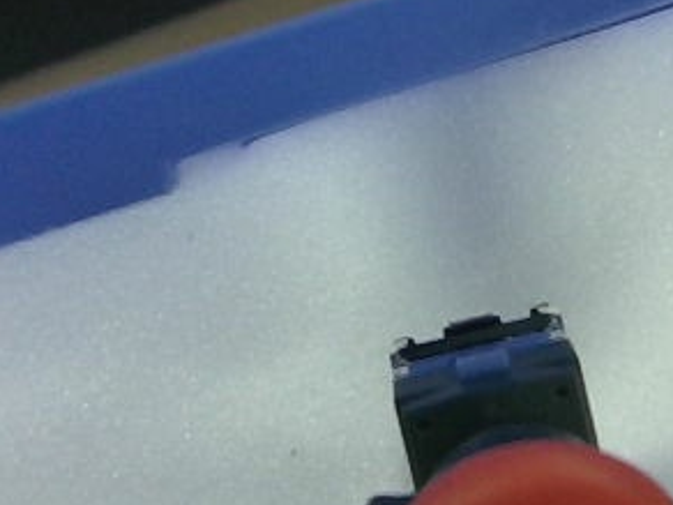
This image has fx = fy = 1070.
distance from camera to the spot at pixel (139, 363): 24 cm
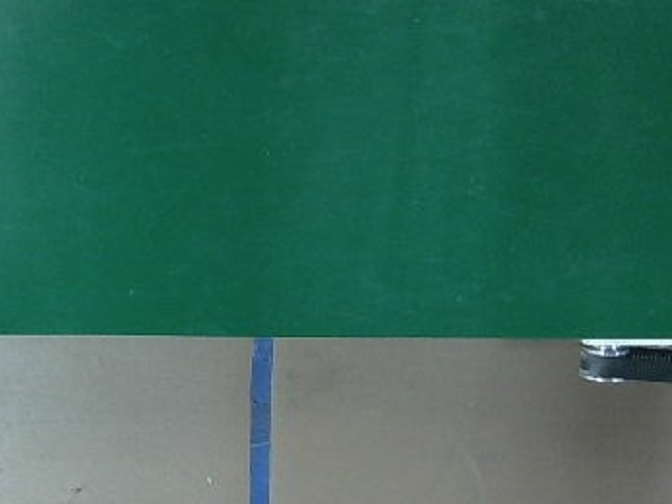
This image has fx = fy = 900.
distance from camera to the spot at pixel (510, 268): 38 cm
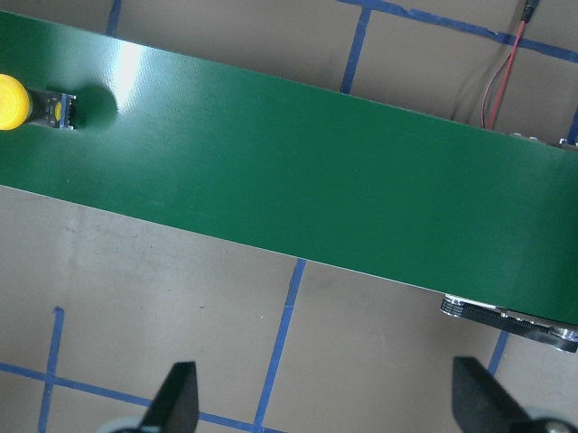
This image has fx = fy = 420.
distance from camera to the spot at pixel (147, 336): 47 cm
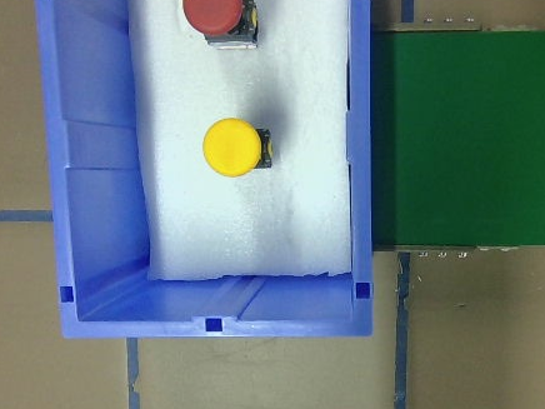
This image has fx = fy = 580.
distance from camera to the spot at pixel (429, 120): 41 cm
